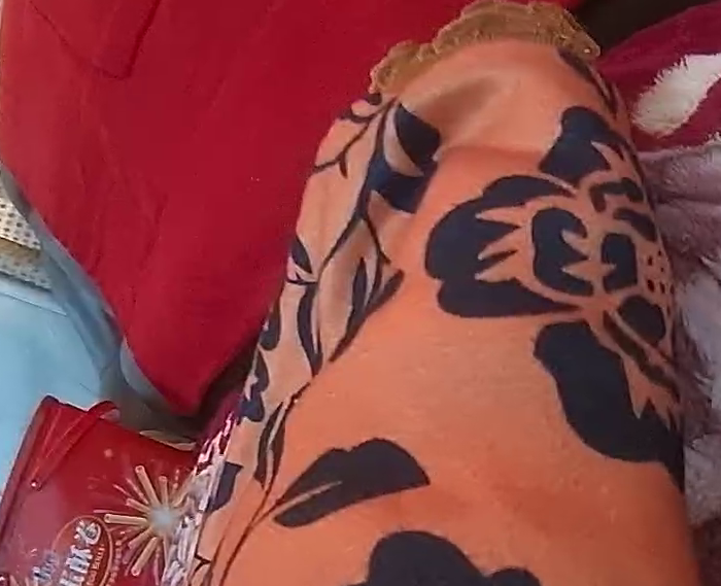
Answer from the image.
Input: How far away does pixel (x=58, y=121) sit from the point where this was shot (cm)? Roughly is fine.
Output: approx. 63 centimetres
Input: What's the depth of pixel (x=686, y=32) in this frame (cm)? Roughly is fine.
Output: approx. 19 centimetres
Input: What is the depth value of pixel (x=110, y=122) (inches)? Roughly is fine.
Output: approx. 22 inches
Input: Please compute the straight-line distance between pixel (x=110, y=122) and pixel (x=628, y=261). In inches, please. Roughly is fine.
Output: approx. 22 inches
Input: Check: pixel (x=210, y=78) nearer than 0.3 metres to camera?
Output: no
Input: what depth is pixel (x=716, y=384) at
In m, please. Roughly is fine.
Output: approx. 0.12 metres
